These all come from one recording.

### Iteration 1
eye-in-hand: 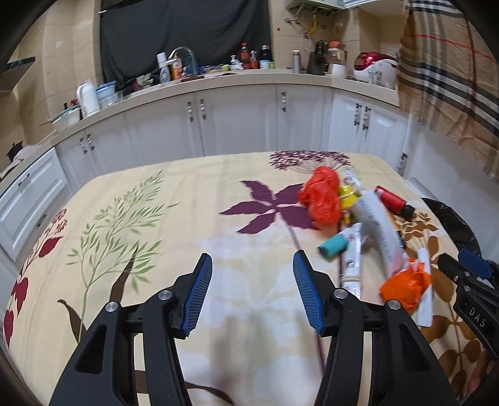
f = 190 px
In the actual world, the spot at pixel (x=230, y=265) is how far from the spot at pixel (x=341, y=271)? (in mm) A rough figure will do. 112 millimeters

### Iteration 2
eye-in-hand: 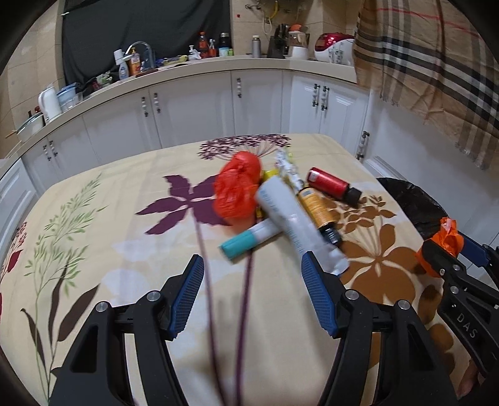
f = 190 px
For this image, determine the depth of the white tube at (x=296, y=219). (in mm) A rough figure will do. 141 millimeters
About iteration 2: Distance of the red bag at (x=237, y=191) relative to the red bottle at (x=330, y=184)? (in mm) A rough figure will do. 112 millimeters
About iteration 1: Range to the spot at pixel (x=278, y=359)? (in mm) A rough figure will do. 112 millimeters
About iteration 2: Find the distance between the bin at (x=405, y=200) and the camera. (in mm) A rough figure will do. 381 millimeters
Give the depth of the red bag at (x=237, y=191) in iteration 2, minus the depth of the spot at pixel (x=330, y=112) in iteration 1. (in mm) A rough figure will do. -804 millimeters
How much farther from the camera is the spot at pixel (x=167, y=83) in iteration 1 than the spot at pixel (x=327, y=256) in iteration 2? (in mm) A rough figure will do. 1000 millimeters
